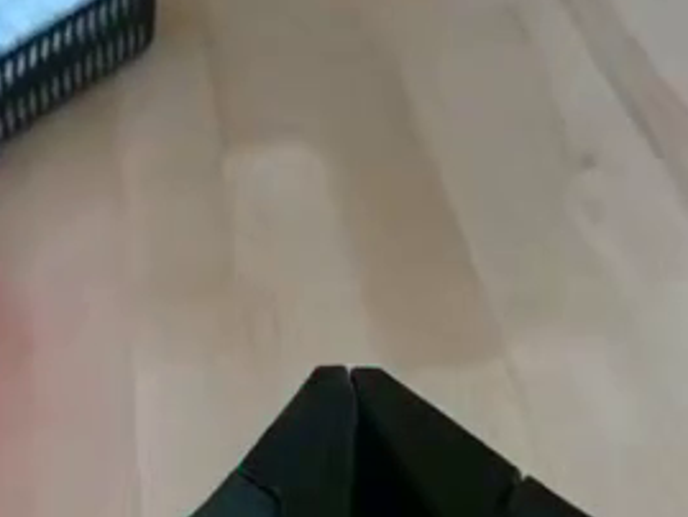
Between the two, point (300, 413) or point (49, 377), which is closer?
point (300, 413)

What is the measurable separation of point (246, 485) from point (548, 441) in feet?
0.810

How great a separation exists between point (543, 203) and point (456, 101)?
7.4cm

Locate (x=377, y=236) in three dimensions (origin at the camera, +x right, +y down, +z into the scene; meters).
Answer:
(0.013, -0.009, 0.358)

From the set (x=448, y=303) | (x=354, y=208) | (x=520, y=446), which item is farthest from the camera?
(x=354, y=208)

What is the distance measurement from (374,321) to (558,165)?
0.384ft

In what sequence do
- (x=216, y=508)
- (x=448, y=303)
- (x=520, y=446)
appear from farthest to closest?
(x=448, y=303) > (x=520, y=446) > (x=216, y=508)

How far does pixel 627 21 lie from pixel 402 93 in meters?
0.127

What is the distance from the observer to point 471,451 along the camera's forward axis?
8.0cm

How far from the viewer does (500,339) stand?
0.327 metres

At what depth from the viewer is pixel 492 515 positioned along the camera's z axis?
67 mm

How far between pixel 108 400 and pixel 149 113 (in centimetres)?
16.1

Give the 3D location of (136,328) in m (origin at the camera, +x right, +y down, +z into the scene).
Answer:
(-0.085, 0.029, 0.330)

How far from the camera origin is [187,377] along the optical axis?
31.6 cm

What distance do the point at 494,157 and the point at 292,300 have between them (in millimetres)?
118

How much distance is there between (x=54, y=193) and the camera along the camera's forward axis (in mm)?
377

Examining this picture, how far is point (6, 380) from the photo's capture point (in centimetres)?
31.5

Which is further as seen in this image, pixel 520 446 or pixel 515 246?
pixel 515 246

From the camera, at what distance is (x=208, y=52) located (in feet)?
1.433

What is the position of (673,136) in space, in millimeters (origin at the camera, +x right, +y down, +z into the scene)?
(147, -55, 392)

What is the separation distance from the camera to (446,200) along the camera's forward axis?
0.370 meters

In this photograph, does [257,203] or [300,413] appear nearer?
[300,413]

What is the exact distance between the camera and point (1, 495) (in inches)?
11.25
